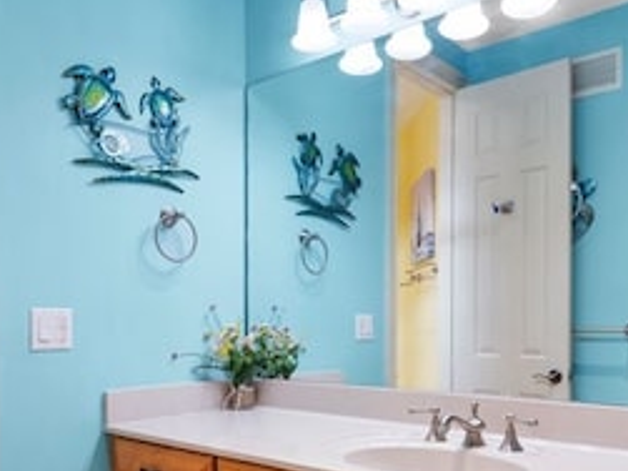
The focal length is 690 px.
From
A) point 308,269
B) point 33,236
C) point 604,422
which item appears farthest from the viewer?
point 308,269

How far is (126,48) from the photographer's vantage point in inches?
82.8

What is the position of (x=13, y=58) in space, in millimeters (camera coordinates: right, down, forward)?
(-759, -433, 1844)

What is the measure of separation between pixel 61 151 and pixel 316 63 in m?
0.83

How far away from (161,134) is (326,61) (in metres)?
0.55

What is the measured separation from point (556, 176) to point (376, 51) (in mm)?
680

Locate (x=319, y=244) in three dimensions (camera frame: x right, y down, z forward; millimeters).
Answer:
(18, 40, 2236)

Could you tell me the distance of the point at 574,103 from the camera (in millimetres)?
1712

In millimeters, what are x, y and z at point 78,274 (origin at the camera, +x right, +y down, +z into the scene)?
(-643, 116, 1911)

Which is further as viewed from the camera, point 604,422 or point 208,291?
point 208,291

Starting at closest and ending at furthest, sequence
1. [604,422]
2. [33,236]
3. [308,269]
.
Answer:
[604,422] < [33,236] < [308,269]

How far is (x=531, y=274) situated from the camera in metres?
1.72

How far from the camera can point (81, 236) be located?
1.93 meters

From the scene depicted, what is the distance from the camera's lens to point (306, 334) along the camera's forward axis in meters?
2.23

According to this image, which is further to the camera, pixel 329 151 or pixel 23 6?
pixel 329 151

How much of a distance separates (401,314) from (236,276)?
2.10 ft

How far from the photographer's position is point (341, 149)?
222 centimetres

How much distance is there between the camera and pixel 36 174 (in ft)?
6.07

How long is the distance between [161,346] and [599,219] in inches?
50.2

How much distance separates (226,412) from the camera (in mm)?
2137

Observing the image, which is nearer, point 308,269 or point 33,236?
point 33,236

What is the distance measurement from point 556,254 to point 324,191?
0.82m

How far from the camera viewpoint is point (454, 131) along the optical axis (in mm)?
1948
